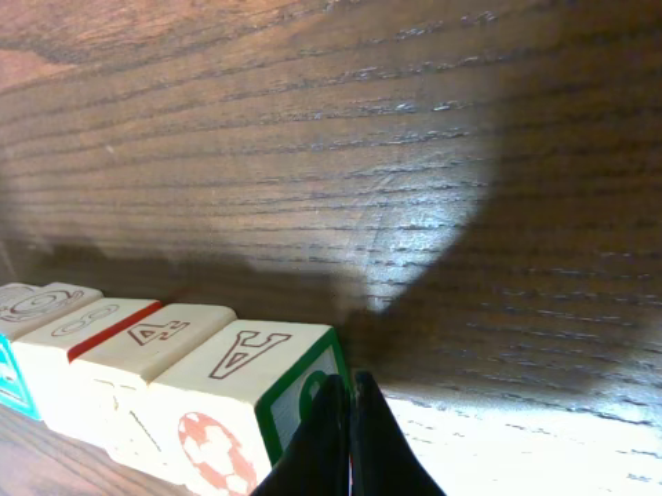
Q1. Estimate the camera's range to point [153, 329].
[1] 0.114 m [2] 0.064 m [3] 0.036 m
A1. 1

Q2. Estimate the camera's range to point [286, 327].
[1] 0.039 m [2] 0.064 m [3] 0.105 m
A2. 3

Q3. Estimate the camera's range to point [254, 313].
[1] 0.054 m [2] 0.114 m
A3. 2

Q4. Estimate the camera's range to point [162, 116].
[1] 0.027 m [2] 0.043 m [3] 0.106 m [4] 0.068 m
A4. 3

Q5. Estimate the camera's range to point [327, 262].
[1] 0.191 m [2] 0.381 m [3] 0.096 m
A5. 3

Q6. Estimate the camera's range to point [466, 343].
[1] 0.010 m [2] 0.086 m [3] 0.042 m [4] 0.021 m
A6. 2

